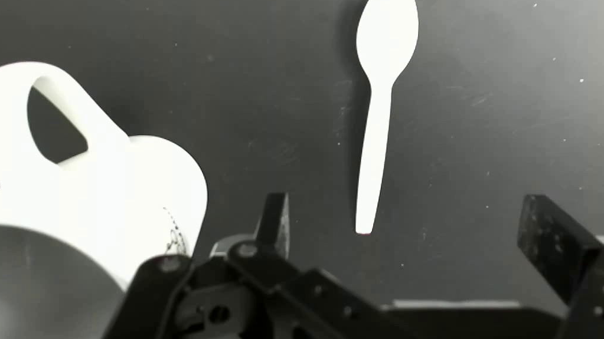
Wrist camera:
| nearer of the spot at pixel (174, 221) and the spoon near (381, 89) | the spot at pixel (174, 221) |
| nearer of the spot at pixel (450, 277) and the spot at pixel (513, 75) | the spot at pixel (513, 75) |
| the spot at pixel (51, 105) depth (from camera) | 9.5 inches |
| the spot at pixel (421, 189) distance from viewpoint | 10.2 inches |
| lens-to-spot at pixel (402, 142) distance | 9.8 inches |
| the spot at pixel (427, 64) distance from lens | 9.3 inches |
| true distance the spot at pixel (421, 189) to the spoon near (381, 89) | 2.7 inches |
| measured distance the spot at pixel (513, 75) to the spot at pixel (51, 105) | 10.1 inches |
